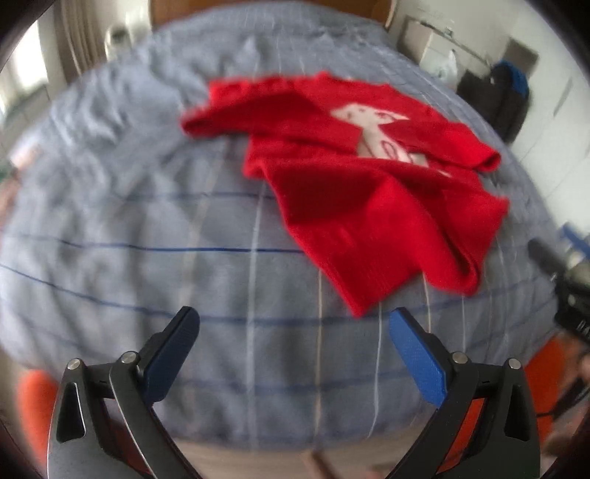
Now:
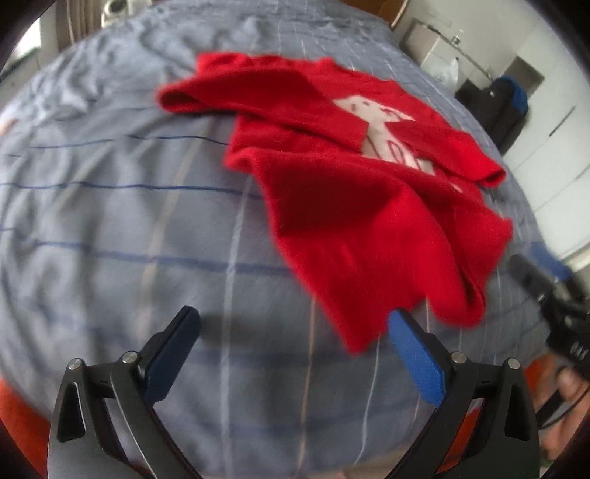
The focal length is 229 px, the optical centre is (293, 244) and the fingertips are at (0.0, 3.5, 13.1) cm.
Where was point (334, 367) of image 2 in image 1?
[342, 329]
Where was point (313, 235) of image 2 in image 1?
[316, 222]
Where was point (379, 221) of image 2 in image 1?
[370, 208]
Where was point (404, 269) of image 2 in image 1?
[397, 246]
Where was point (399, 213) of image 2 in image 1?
[386, 200]
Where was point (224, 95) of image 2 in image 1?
[237, 119]
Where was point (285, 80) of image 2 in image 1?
[287, 100]
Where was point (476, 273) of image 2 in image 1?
[471, 249]
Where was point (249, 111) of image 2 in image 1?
[258, 129]
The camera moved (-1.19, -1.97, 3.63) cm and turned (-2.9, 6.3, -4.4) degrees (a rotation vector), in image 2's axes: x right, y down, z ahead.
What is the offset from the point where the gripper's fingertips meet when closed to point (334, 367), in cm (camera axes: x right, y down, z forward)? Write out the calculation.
Same point in image 1: (342, 329)
Lens distortion: too large to triangulate
Estimated depth ≈ 12.5 cm
Right of the camera ≈ 2.5 cm
Down from the camera ≈ 7.6 cm
Offset = (right, down, depth) − fingertips = (2.5, 7.6, 12.5) − (0.0, 3.5, 13.1) = (2.5, 4.1, -0.6) cm
Between the fingers? no
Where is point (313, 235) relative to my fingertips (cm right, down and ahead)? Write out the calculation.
Same point in image 1: (316, 222)
Lens distortion: small
Without the rotation = (316, 222) rotated by (2.9, -6.3, 4.4) degrees = (293, 211)
Disparity in y = 211 − 235 = -24 px
Pixels from centre = 211 − 244 = -33 px
Depth = (focal length × move down − pixels from centre × move ahead) ÷ disparity = (229 × (-1.97) − (-33) × 3.63) ÷ (-24) = (-451.13 − (-119.79)) ÷ (-24) = -331.34 ÷ (-24) = 13.8 cm
Right of the camera = (x − centre x) × depth ÷ focal length = (313 − 293) × 13.8 ÷ 229 = 1.2 cm
Down from the camera = (y − centre y) × depth ÷ focal length = (235 − 244) × 13.8 ÷ 229 = -0.5 cm
Offset = (right, down, depth) − fingertips = (1.2, -0.5, 13.8) − (0.0, 3.5, 13.1) = (1.2, -4.0, 0.7) cm
Between the fingers? no
